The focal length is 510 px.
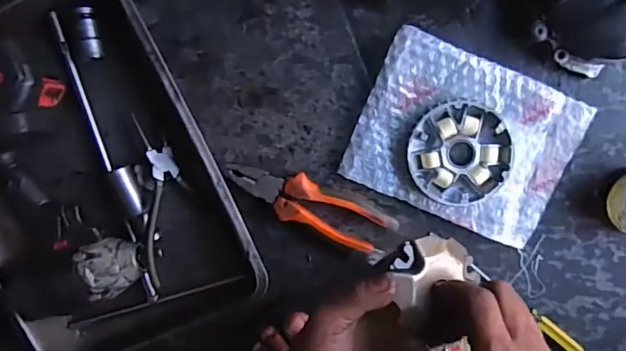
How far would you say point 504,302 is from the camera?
337 mm

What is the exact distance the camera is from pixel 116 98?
499 mm

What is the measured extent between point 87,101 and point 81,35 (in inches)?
2.40

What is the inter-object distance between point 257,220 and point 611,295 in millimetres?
359

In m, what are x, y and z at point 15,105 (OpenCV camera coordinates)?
(-0.254, -0.060, 0.448)

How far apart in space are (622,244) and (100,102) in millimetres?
524

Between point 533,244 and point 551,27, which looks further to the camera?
point 533,244

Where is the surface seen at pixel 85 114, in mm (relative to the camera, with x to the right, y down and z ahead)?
(-219, -58, 502)

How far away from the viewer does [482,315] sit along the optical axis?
1.062 feet

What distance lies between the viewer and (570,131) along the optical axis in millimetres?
455

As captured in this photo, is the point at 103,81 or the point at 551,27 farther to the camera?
the point at 103,81

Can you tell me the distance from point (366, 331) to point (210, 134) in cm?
24.2

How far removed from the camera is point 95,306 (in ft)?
1.59

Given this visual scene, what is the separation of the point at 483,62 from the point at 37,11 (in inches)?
16.36

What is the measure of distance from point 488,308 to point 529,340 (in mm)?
33

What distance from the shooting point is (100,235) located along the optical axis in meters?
0.48

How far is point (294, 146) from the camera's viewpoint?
500 mm

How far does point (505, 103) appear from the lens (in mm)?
458

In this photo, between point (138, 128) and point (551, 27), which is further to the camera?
point (138, 128)

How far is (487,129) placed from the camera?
0.46 meters

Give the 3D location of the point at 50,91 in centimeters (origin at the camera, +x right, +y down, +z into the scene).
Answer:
(-23.5, -7.5, 46.9)
